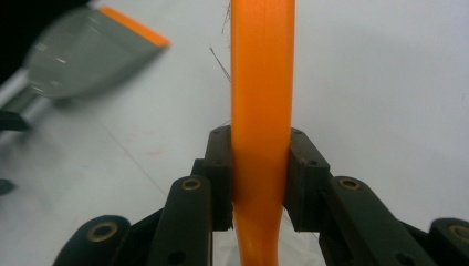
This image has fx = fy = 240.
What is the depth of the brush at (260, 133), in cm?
8.5
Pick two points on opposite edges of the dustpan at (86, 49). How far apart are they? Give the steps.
Real span ≈ 15.5 cm
Endpoints: (29, 81), (138, 22)
Span in the image = √((138 - 29)² + (81 - 22)²) = 124 px
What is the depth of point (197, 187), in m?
0.070
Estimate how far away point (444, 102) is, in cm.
17.5
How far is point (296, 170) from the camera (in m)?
0.080
